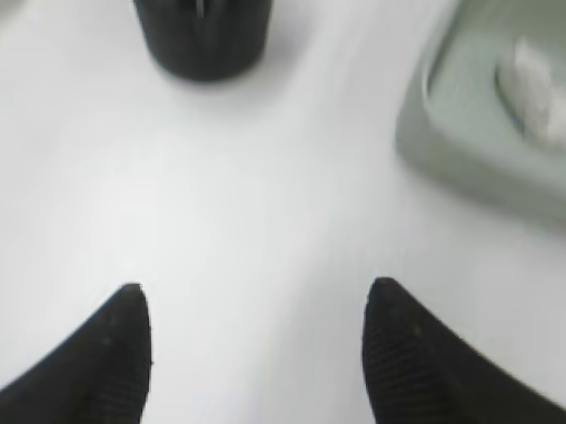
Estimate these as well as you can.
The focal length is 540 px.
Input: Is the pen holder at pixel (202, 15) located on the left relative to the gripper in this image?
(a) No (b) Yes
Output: (b)
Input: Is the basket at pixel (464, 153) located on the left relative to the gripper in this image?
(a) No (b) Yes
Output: (a)
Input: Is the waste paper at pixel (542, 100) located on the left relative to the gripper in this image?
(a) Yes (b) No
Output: (b)
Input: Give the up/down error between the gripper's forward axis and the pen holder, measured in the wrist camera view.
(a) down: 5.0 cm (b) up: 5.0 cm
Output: (b)
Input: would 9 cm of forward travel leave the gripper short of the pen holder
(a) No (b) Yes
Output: (b)
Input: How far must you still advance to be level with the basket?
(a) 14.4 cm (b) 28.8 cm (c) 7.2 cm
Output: (a)
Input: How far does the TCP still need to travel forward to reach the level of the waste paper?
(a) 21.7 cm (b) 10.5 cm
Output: (a)
